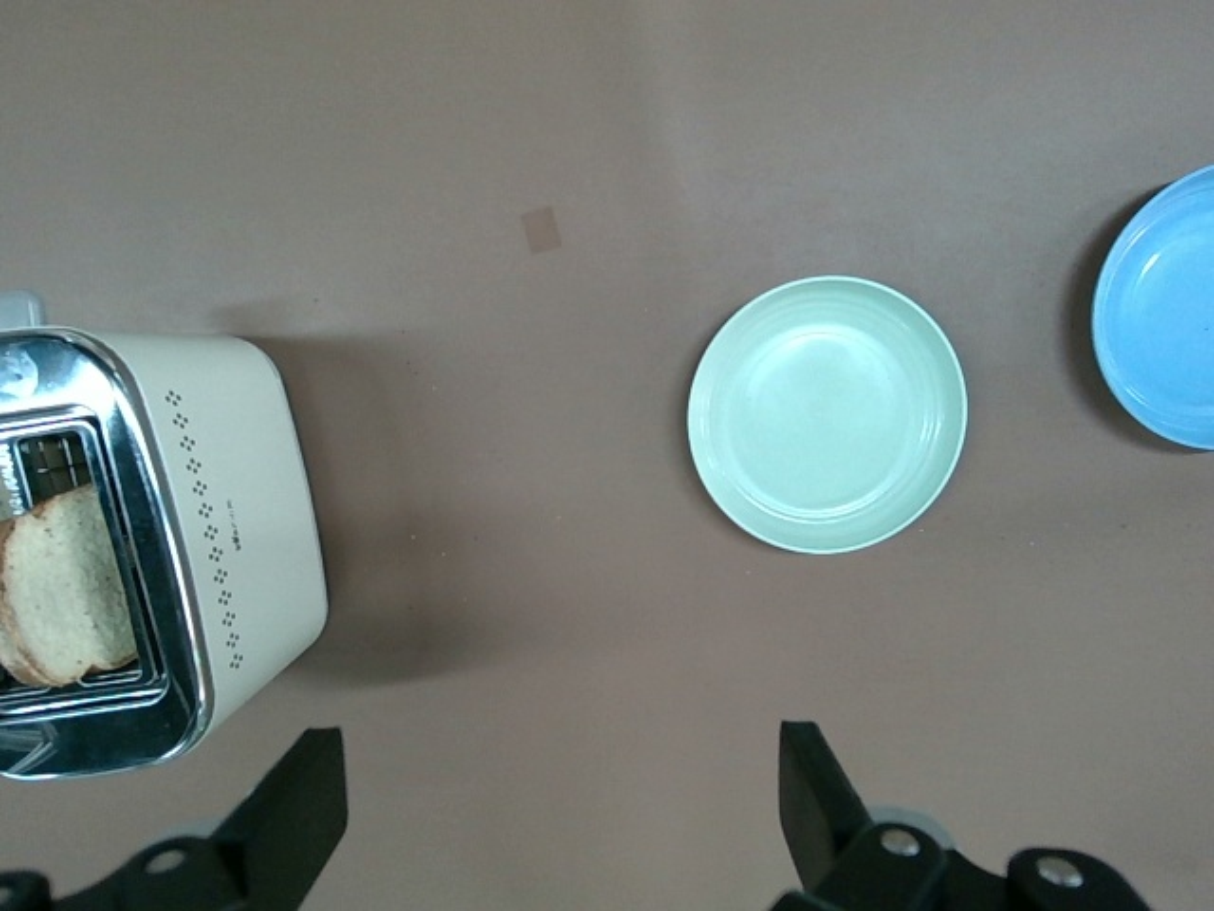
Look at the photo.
Check whether the width of the plate at (827, 412) is under 10 cm.
=> no
depth from camera for the plate at (827, 412)
(in centimetres)
=> 54.2
how far apart the toaster at (175, 426) and the plate at (827, 412)
(in centimetres)
=> 42.6
